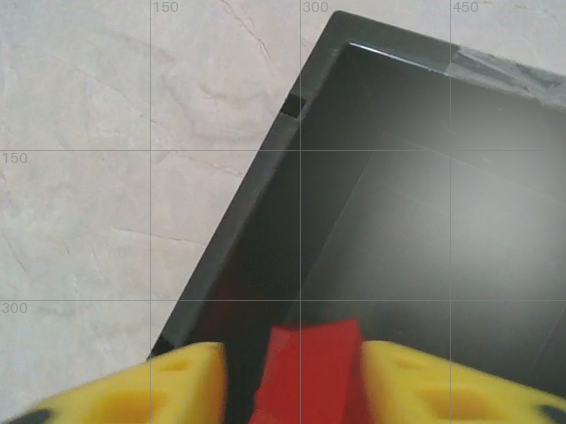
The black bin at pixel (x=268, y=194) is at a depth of 14 cm.
